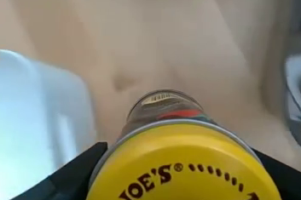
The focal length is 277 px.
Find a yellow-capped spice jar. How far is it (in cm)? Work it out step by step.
Position in the image: (182, 196)
Edge pixels: (91, 174), (269, 174)
Span in pixels = 269 - 91 = 178 px
Real span ~ 4.4 cm
Depth = focal length * real span / span in pixels = 277 * 4.4 / 178 = 6.8 cm
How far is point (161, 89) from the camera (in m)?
0.208
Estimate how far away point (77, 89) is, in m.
0.199
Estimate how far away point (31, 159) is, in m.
0.230
